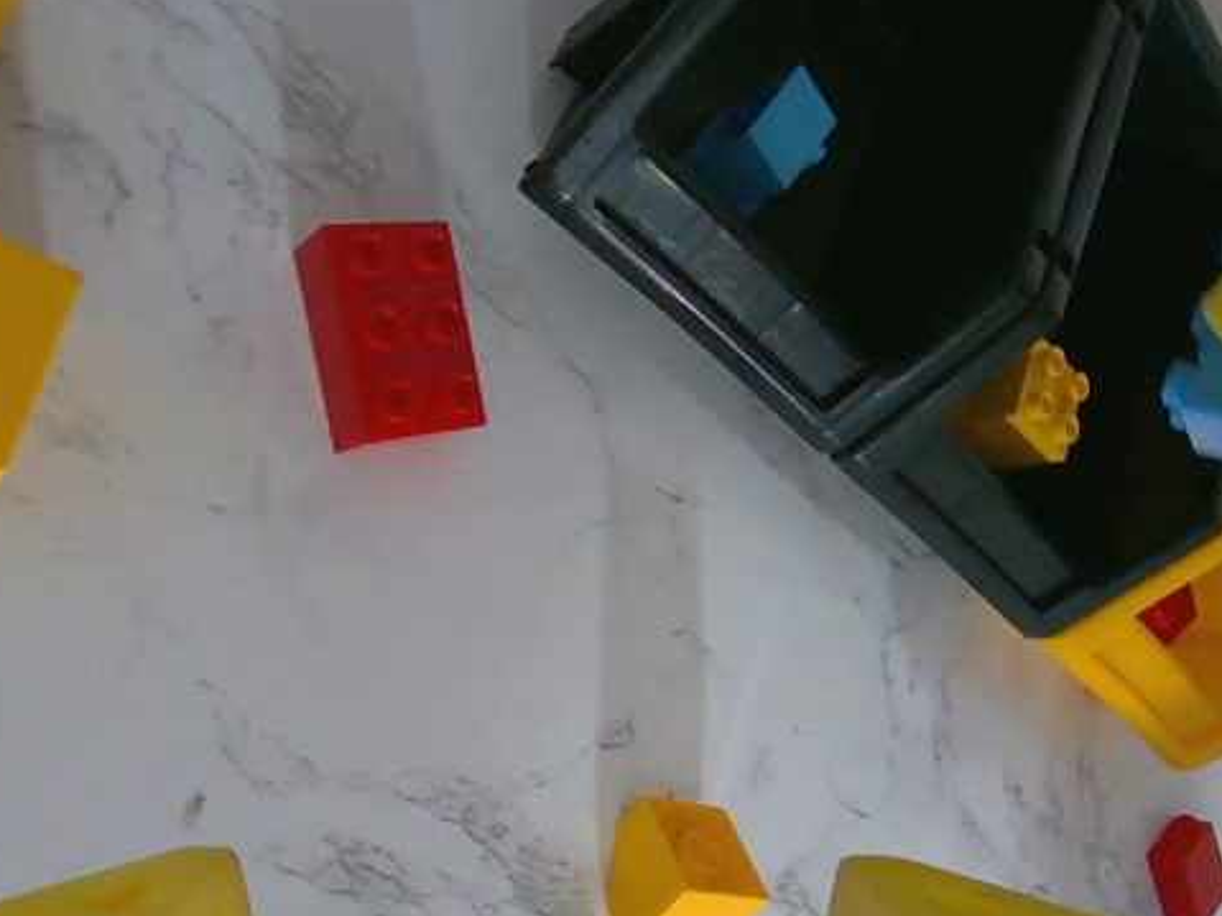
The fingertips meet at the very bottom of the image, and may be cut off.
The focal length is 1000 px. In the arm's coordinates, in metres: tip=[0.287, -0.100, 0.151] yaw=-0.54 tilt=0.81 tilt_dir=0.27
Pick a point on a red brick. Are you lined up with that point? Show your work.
Red brick: pixel (391, 332)
Spot straight below the gripper: (153, 747)
Offset right in the image ≈ 0.042 m
Offset up in the image ≈ 0.091 m
Image right, in the arm's axes = (cos(yaw), sin(yaw)) = (cos(-0.54), sin(-0.54)) = (0.858, -0.514)
Image up, in the arm's axes = (-sin(yaw), cos(yaw)) = (0.514, 0.858)
Move = offset right · image right + offset up · image up = 0.042 · (0.858, -0.514) + 0.091 · (0.514, 0.858) = (0.083, 0.056) m
New position = tip + move = (0.287, -0.100) + (0.083, 0.056) = (0.370, -0.044) m
Length of the move = √(0.083² + 0.056²) = 0.100 m
Lined up (within 0.02 m)? 0.100 ≥ 0.02, so no
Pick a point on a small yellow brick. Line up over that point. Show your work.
Small yellow brick: pixel (684, 879)
Spot straight below the gripper: (153, 747)
Offset right in the image ≈ 0.124 m
Offset up in the image ≈ -0.038 m
Image right, in the arm's axes = (cos(yaw), sin(yaw)) = (cos(-0.54), sin(-0.54)) = (0.858, -0.514)
Image up, in the arm's axes = (-sin(yaw), cos(yaw)) = (0.514, 0.858)
Move = offset right · image right + offset up · image up = 0.124 · (0.858, -0.514) + (-0.038) · (0.514, 0.858) = (0.087, -0.096) m
New position = tip + move = (0.287, -0.100) + (0.087, -0.096) = (0.374, -0.196) m
Length of the move = √(0.087² + (-0.096)²) = 0.130 m
Lined up already (within 0.02 m)? 0.130 ≥ 0.02, so no
